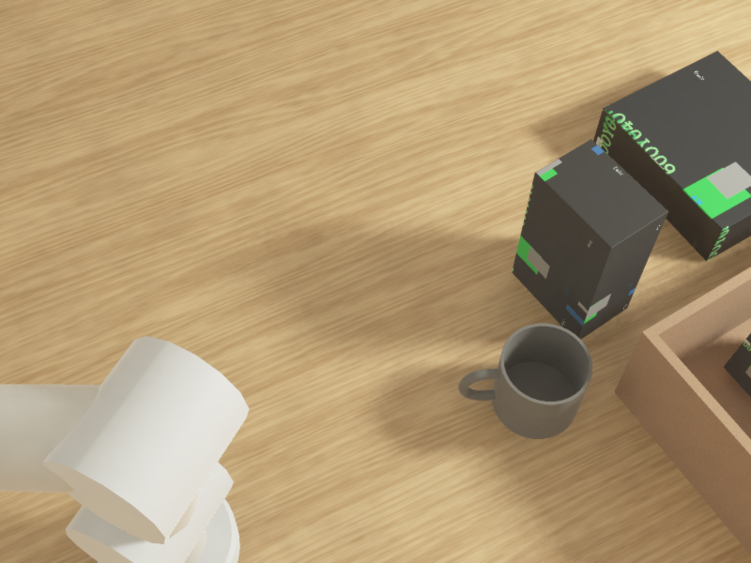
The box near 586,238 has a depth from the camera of 93.4 centimetres.
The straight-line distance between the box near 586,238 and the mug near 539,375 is 16.3 centimetres.
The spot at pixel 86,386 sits 69.0 centimetres from the camera.
